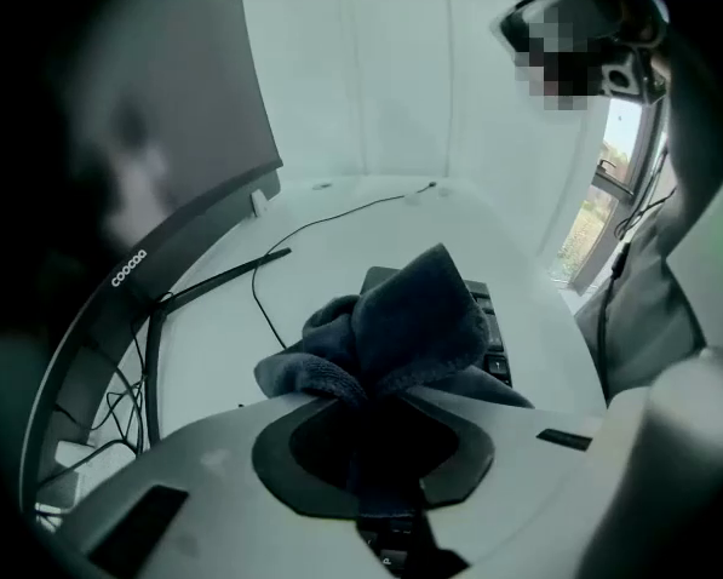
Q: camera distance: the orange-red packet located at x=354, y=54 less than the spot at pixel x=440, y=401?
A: Not in this picture.
Q: Any cloth in view?
A: Yes.
